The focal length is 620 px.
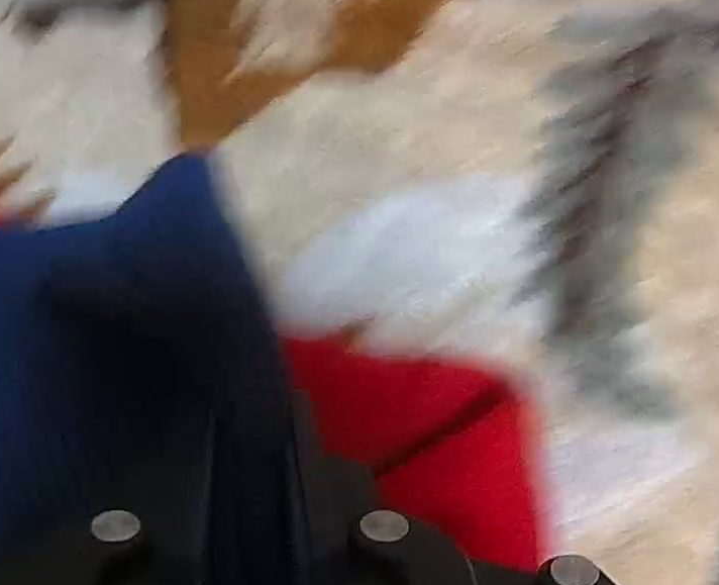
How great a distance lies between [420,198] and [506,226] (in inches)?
0.93

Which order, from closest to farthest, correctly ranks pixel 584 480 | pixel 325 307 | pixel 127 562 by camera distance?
pixel 127 562 → pixel 584 480 → pixel 325 307

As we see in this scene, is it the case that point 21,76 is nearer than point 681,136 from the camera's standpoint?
No

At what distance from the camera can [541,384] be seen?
13.9 centimetres

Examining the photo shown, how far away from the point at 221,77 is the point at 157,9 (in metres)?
0.041

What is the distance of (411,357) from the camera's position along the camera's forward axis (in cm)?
14.4

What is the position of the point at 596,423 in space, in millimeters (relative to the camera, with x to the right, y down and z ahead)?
(55, 30, 134)

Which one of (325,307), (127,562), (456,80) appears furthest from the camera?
(456,80)

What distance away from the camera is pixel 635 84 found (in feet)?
0.536

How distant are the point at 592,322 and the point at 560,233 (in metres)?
0.025

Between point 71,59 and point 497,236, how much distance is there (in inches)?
6.02

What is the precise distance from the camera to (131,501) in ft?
0.289

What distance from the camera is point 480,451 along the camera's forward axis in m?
0.119

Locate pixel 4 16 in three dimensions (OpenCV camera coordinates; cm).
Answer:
(-14.1, -11.2, 20.3)

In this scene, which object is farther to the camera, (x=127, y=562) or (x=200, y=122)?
(x=200, y=122)

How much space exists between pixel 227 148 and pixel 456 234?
6.9 cm

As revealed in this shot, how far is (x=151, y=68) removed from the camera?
7.13 inches

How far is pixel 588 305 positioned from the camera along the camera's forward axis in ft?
0.479

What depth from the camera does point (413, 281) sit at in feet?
0.500

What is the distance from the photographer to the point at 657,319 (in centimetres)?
14.3

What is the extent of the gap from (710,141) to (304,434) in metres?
0.140

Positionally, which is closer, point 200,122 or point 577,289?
point 577,289

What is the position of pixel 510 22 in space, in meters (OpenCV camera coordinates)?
(0.049, -0.080, 0.174)
